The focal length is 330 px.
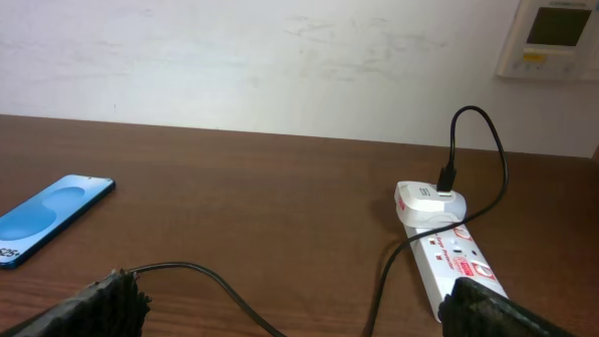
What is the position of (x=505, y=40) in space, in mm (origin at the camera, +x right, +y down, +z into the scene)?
(339, -211, 537)

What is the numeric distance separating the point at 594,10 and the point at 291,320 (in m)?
0.629

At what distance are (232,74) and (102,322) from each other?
1.796ft

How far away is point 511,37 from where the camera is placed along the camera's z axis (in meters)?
0.526

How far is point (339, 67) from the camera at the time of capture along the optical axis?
1.862 feet

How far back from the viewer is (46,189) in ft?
1.326

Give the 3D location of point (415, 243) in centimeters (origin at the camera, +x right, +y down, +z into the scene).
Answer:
(12.5, 8.0, 34.9)

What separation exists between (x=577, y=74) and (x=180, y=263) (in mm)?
678

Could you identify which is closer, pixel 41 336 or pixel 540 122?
pixel 41 336

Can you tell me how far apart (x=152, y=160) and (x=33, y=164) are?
16.3 centimetres

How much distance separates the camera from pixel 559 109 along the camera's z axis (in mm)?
590

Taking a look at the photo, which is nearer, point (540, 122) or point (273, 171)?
point (273, 171)

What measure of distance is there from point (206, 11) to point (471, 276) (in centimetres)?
52.7

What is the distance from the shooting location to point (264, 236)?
367mm

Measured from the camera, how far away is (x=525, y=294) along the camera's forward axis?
319 mm

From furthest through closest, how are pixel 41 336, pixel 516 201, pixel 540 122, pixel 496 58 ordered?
pixel 540 122, pixel 496 58, pixel 516 201, pixel 41 336

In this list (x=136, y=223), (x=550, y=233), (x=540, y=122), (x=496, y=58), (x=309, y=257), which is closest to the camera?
(x=309, y=257)

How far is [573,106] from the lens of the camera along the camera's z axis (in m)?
0.586

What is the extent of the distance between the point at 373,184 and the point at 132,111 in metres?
0.468

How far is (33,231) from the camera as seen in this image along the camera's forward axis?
1.103 feet

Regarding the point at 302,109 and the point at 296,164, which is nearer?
the point at 296,164

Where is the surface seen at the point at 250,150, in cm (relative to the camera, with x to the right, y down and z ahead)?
(-8.4, -3.0, 55.7)

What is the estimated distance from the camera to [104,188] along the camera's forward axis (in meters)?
0.411
